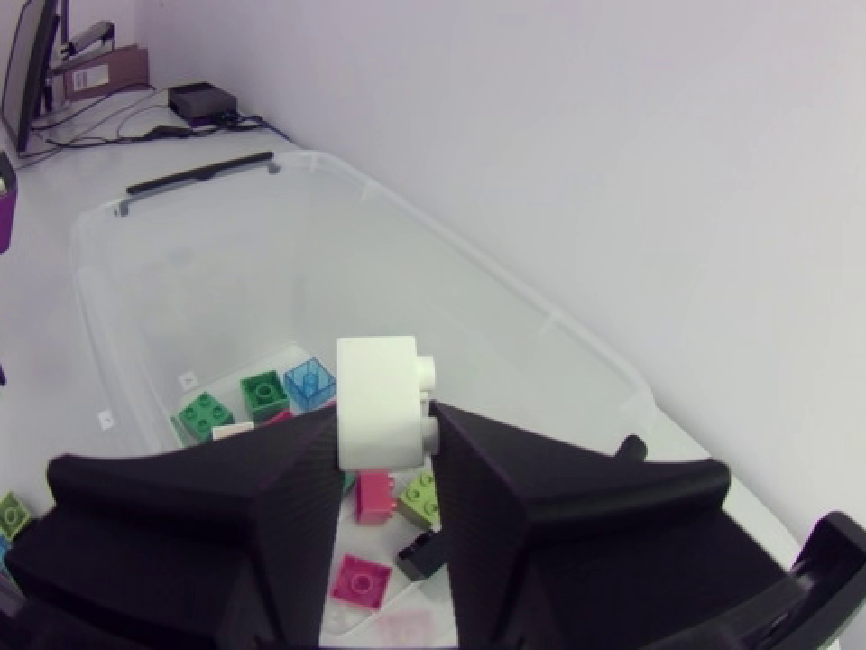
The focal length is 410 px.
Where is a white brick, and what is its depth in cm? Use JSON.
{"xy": [381, 401], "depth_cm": 9.9}
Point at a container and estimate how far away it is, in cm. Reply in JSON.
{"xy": [195, 181], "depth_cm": 23.1}
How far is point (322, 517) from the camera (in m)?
0.073
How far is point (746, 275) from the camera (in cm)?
29.5
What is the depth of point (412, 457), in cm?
9.5
